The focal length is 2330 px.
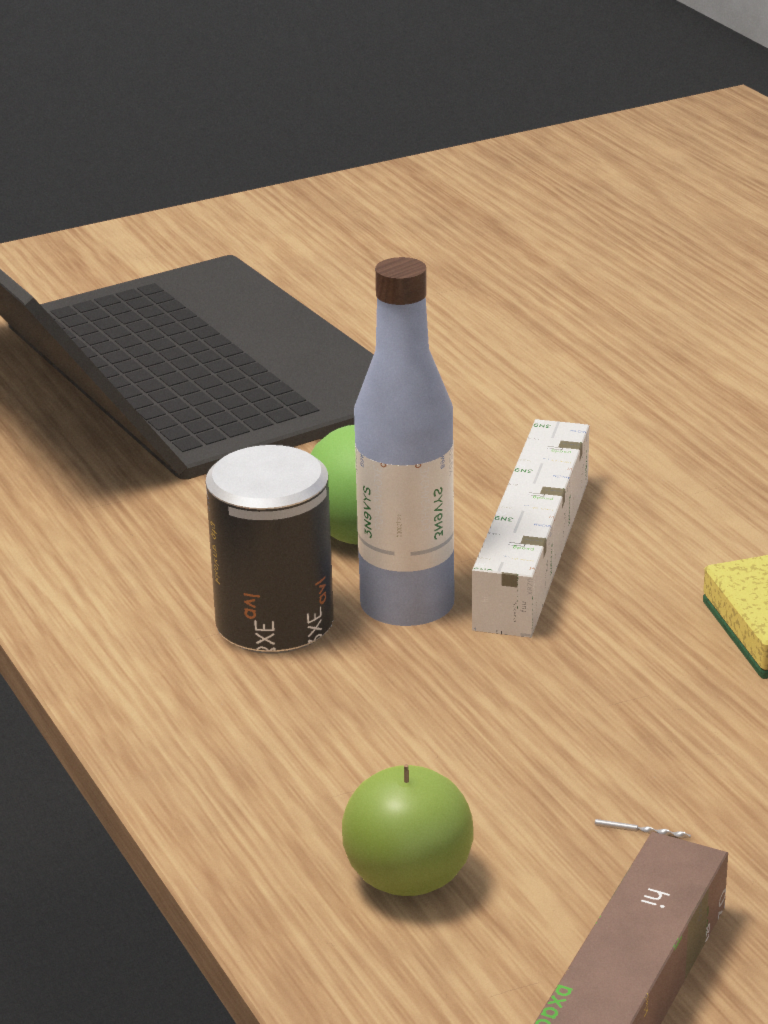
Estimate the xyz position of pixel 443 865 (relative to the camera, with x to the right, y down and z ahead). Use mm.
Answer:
(31, 183, 1206)

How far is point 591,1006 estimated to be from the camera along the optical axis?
3.618ft

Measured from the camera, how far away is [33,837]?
9.011 ft

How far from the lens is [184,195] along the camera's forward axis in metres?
4.426

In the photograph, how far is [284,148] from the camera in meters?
4.623

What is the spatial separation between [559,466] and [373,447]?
0.599ft

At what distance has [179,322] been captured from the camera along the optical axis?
5.961 ft

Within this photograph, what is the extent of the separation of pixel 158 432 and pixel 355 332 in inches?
8.97

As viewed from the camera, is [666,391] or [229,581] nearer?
[229,581]

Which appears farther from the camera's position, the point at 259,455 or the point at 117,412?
the point at 117,412

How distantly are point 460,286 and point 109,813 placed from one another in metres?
0.708

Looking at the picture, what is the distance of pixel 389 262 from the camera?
137.5 centimetres

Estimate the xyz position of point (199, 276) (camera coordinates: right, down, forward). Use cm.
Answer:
(-14.9, -19.1, 189.0)

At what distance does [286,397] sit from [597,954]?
664mm

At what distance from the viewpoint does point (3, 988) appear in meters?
2.522

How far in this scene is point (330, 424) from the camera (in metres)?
1.670

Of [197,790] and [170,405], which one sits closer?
[197,790]
